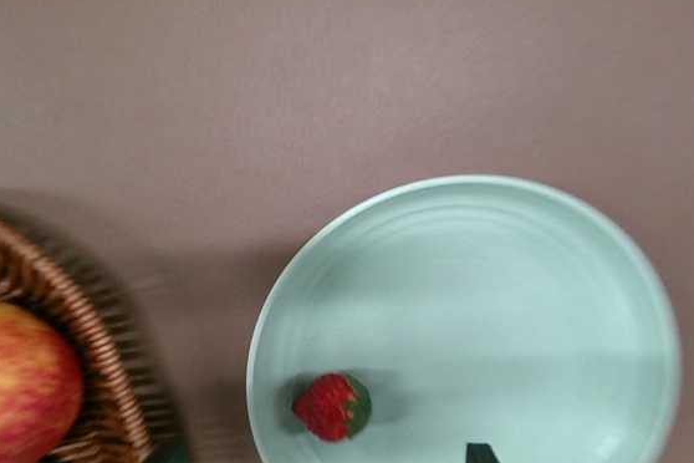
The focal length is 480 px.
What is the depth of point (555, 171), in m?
0.227
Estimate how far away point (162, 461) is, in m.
0.135
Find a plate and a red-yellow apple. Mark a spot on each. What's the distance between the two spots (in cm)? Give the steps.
Plate: at (515, 304), depth ≈ 23.5 cm
Red-yellow apple: at (5, 391), depth ≈ 17.8 cm
Gap across the image ≈ 21.0 cm
Depth gap = 23.5 - 17.8 = 5.7 cm
Total distance = √(gap across the image² + depth gap²) = √(21.0² + 5.7²) = 21.8 cm
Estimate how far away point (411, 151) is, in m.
0.225
